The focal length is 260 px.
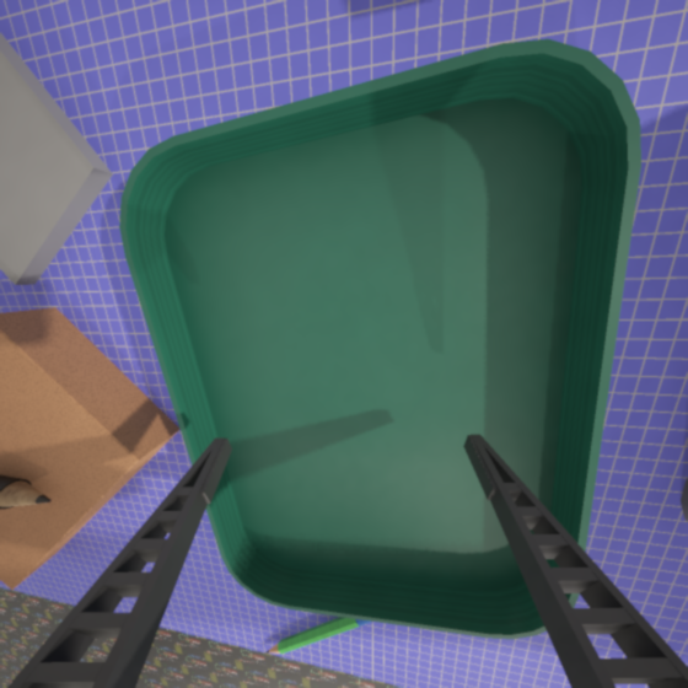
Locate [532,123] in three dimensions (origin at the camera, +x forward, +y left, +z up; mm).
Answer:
(104, -77, 90)

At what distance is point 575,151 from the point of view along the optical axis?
4.10 inches

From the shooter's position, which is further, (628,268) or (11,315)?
(11,315)

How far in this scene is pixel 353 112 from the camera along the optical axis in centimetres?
10.3

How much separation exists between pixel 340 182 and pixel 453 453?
158 mm

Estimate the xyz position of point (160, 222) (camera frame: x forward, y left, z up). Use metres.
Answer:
(0.140, 0.100, 0.066)

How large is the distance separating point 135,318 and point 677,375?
0.300 m

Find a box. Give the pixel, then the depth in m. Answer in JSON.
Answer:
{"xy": [64, 434], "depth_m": 0.159}

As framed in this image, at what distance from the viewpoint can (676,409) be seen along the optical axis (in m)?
0.126

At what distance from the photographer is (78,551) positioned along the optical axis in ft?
0.829

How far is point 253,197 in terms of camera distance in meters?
0.131

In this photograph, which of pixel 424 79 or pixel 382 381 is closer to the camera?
pixel 424 79

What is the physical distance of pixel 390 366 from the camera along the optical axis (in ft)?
0.467

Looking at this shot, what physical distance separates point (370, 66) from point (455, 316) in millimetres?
117

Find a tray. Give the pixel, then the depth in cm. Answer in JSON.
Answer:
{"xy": [394, 323], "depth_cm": 13.6}

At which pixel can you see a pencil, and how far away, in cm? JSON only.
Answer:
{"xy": [316, 634], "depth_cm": 21.1}

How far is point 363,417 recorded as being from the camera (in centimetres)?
15.4

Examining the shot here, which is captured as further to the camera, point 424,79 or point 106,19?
point 106,19

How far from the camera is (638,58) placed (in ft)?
0.316

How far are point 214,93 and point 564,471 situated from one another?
0.258 m
